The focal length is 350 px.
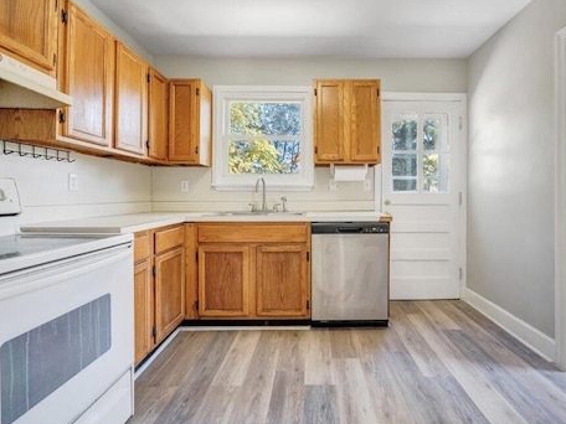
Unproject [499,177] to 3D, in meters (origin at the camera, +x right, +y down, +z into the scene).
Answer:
(1.78, -0.28, 2.70)

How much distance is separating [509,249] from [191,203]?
2843 mm

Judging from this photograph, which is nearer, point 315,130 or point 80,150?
point 80,150

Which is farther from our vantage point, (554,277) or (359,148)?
(359,148)

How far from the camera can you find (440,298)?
344cm

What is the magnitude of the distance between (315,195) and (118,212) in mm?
1726

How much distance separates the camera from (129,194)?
123 inches

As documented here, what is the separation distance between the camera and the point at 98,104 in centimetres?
213

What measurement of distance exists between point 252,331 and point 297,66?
8.13 ft

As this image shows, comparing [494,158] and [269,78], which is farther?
[269,78]

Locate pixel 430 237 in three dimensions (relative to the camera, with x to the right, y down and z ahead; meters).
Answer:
(1.51, 0.26, 3.45)

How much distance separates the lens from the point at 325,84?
3.09m

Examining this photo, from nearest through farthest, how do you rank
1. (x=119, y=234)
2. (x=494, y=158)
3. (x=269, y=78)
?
(x=119, y=234) → (x=494, y=158) → (x=269, y=78)

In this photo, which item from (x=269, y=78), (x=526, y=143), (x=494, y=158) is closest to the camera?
(x=526, y=143)

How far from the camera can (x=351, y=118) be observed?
3.07 meters

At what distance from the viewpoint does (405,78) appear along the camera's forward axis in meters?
3.40

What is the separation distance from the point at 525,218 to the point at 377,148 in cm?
129

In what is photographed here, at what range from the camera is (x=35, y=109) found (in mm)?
1866

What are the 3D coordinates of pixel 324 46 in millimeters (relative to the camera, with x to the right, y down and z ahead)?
(387, -1508, 3105)

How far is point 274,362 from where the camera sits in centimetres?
226

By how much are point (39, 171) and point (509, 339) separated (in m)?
3.25

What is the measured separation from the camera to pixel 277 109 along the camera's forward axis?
3.48m

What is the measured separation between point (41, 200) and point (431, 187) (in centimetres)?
315
